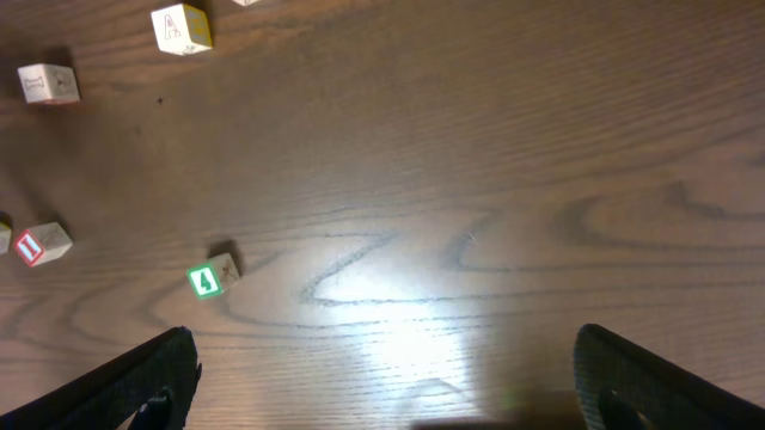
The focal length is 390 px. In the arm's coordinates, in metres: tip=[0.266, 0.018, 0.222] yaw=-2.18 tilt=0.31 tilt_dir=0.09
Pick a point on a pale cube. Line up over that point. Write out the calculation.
Pale cube: at (182, 29)
Where the gripper would land: (438, 202)
Gap right in the picture ≈ -0.202 m
Gap up in the picture ≈ 0.137 m
Picture right, in the arm's axes = (cos(yaw), sin(yaw)) = (cos(-2.18), sin(-2.18)) = (-0.572, -0.820)
Picture up, in the arm's axes = (-sin(yaw), cos(yaw)) = (0.820, -0.572)
Move = gap right * picture right + gap up * picture up = -0.202 * (-0.572, -0.820) + 0.137 * (0.820, -0.572) = (0.228, 0.087) m
New position = tip + move = (0.266, 0.018) + (0.228, 0.087) = (0.494, 0.105) m
Length of the move = sqrt(0.228^2 + 0.087^2) = 0.244 m
Lined up to begin with (within 0.02 m)? 0.244 >= 0.02, so no
